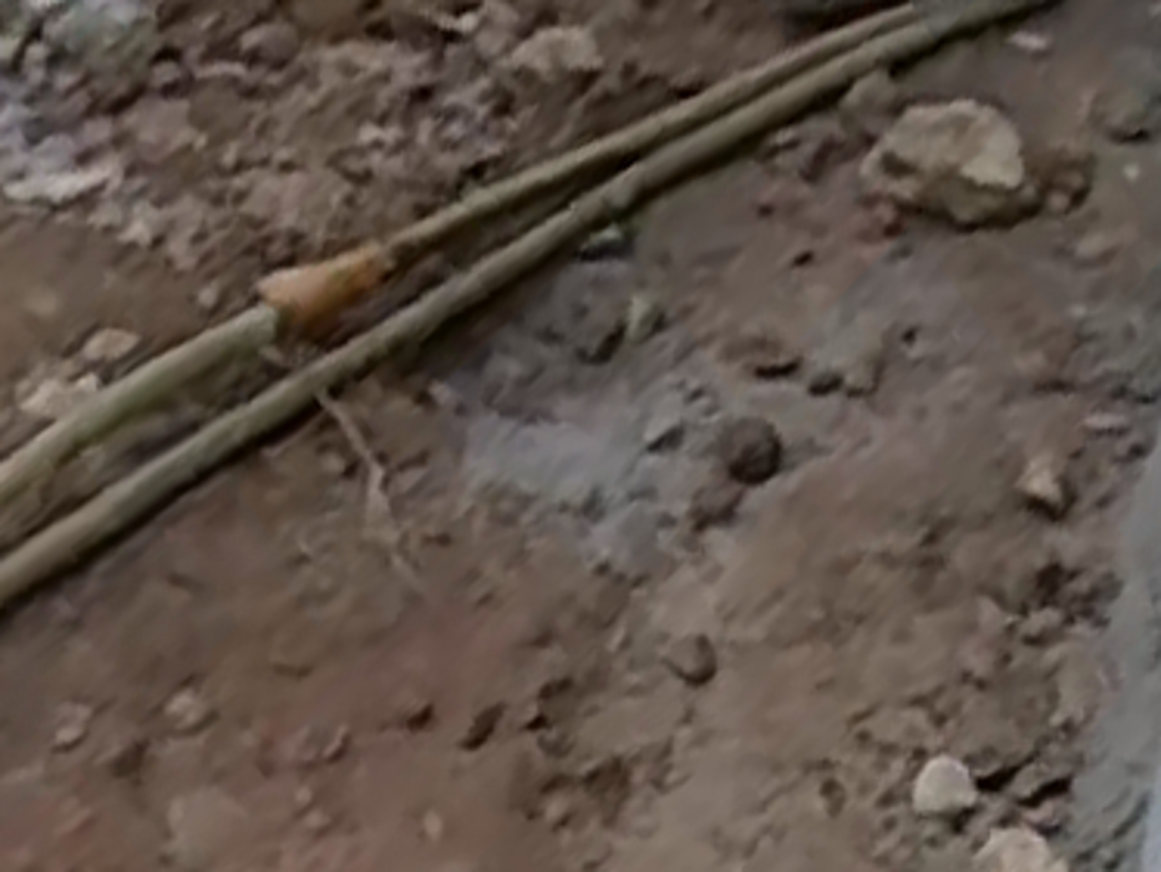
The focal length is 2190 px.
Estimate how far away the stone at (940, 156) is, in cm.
130.8
